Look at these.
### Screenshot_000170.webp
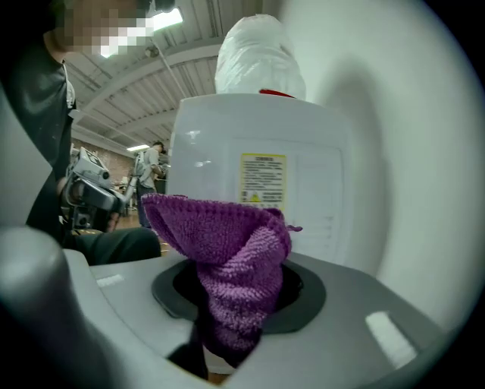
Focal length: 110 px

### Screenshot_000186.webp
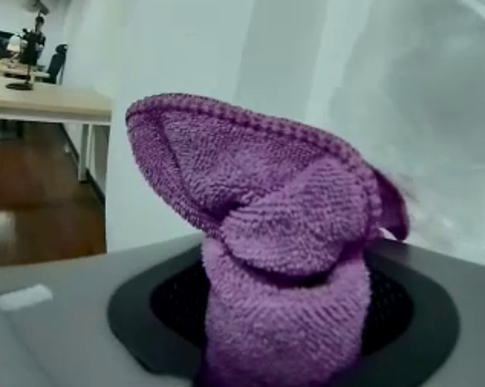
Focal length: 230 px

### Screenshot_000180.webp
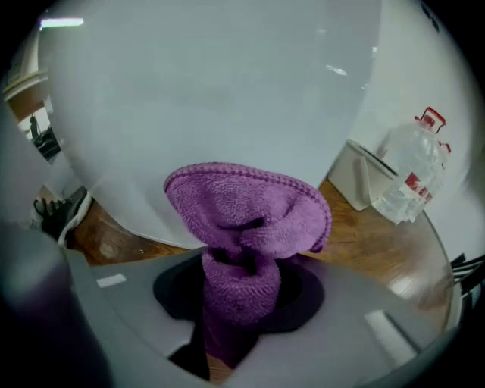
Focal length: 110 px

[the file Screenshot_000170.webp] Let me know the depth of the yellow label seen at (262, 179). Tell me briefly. 145 millimeters or so.
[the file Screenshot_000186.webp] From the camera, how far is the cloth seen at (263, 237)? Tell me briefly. I'd estimate 54 millimeters.
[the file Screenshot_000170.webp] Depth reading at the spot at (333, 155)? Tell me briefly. 151 millimeters, roughly.
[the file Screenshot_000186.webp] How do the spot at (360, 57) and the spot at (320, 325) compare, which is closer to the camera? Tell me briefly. The spot at (320, 325) is closer to the camera.
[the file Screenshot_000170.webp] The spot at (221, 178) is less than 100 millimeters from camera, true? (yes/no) No.
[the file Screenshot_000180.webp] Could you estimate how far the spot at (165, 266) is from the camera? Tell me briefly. I'd say 42 millimeters.
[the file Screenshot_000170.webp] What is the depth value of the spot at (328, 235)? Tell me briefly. 145 millimeters, roughly.
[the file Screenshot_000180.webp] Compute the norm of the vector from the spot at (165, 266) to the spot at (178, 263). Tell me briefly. It comes to 6 millimeters.
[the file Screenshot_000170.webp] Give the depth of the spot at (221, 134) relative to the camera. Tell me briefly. It's roughly 144 millimeters from the lens.
